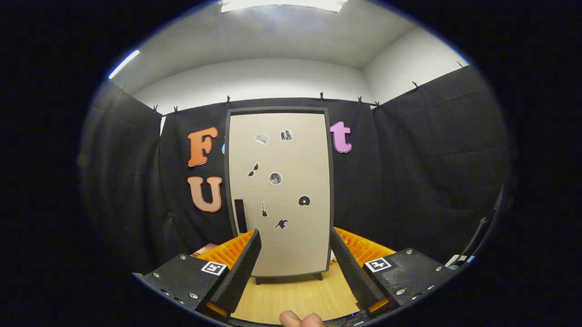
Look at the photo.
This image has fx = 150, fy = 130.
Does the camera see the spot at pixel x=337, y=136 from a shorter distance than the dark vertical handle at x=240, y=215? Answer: No.
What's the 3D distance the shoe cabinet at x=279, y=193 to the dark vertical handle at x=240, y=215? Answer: ~17.0 cm
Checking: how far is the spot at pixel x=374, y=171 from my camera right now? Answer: 111.1 cm or so.
